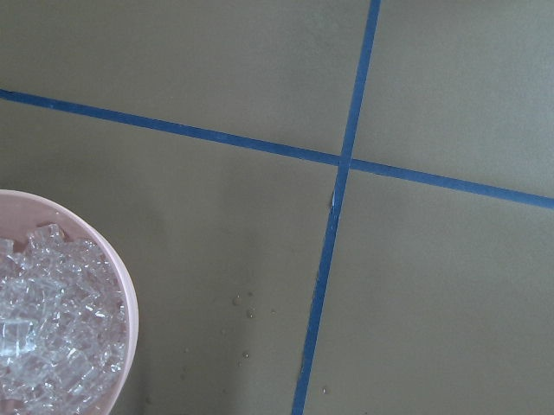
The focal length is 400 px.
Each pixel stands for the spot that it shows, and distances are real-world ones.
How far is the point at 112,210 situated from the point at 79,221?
9.2cm

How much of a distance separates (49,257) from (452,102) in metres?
0.392

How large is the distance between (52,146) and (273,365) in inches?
11.59

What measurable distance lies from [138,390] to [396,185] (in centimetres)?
30.1

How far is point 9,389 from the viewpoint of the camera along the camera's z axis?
0.305m

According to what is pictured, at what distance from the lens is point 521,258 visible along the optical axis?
0.374m

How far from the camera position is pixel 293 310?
0.367 metres

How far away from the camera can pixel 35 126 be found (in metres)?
0.387

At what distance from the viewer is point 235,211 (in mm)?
378

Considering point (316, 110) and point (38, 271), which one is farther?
point (316, 110)

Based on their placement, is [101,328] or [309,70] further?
[309,70]

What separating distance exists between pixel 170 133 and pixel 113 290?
154 millimetres

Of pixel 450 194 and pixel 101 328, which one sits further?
pixel 450 194

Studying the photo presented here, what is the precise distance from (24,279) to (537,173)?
467 millimetres

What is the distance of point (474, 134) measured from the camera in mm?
388

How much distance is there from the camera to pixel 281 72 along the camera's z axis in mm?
395

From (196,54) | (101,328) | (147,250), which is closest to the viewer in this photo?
(101,328)

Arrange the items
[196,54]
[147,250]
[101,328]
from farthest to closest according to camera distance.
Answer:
[196,54] > [147,250] > [101,328]

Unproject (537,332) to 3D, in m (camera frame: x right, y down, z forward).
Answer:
(0.238, 0.116, 0.366)

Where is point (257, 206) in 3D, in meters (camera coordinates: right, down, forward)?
(-0.019, 0.000, 0.379)

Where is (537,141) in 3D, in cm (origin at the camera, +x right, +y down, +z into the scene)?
(25.2, -6.3, 38.8)

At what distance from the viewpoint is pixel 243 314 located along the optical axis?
1.202 ft

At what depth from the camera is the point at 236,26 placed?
15.79 inches
